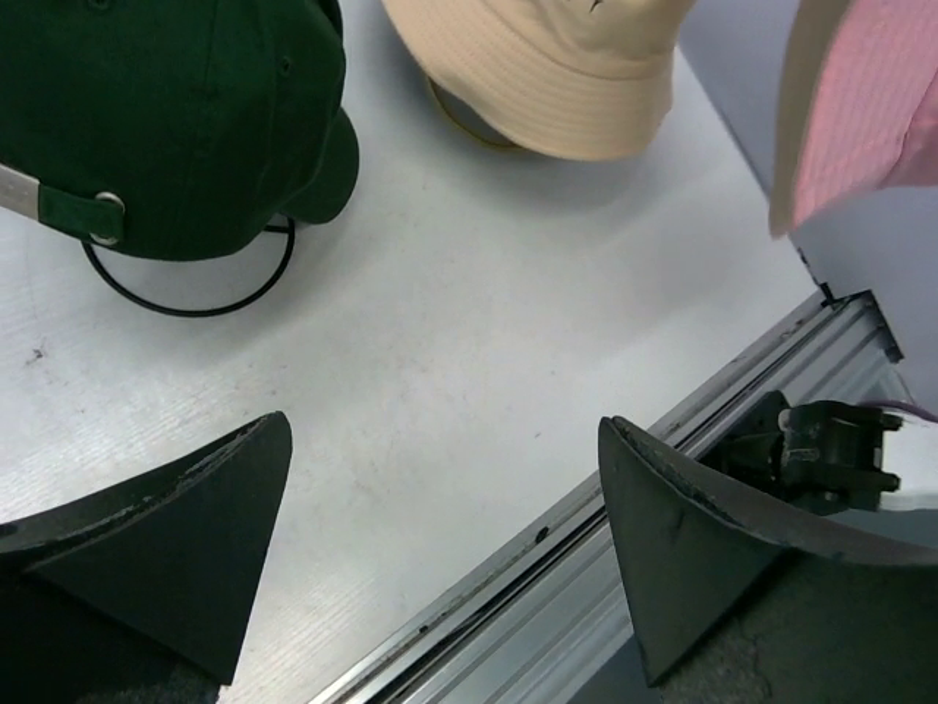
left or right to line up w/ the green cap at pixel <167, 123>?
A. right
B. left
B. left

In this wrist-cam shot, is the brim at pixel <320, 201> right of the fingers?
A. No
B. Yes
A. No

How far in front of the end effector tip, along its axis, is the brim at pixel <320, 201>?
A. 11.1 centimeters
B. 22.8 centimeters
B. 22.8 centimeters

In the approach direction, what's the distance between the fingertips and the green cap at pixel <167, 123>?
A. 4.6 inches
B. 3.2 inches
A. 4.6 inches

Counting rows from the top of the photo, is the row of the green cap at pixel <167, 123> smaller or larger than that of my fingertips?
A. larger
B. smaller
B. smaller

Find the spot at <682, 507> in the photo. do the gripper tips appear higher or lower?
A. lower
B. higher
B. higher

